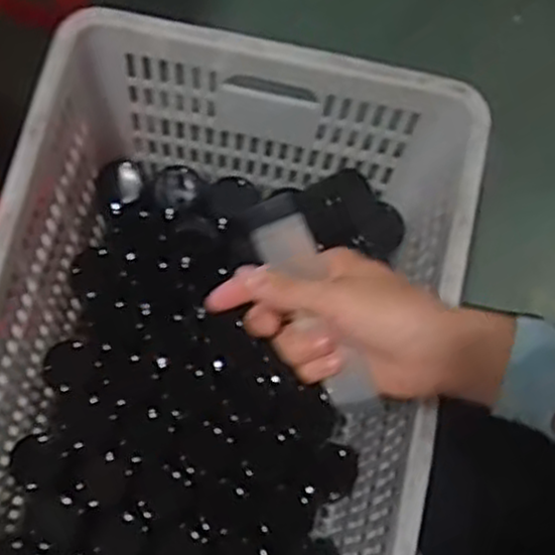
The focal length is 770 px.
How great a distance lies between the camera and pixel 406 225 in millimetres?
979

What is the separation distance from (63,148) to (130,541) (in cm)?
43.0

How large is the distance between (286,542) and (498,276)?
1.440 ft

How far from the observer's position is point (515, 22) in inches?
48.36

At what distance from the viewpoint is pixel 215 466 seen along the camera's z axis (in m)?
0.84

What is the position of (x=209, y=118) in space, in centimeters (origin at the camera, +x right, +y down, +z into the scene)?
(-7.9, -17.0, 89.2)

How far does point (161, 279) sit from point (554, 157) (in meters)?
0.64

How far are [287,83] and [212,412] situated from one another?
0.36 m

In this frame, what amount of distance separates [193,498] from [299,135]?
41.5 cm

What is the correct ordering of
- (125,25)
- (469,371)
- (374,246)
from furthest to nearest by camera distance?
(374,246), (125,25), (469,371)

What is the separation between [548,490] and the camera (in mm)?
499

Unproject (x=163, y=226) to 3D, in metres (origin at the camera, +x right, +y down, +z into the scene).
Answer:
(-0.142, -0.059, 0.964)

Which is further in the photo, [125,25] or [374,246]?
[374,246]

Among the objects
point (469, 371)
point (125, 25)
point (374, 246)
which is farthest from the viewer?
point (374, 246)

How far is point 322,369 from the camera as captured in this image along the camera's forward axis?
43.6 cm

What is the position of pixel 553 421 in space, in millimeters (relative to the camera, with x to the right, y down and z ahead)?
(130, 70, 377)

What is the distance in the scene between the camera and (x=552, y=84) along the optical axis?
47.34 inches

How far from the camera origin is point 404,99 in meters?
0.80

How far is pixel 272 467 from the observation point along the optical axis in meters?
0.87

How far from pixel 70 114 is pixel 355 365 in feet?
1.64

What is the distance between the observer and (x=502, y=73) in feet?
4.07

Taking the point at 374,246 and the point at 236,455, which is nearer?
the point at 236,455
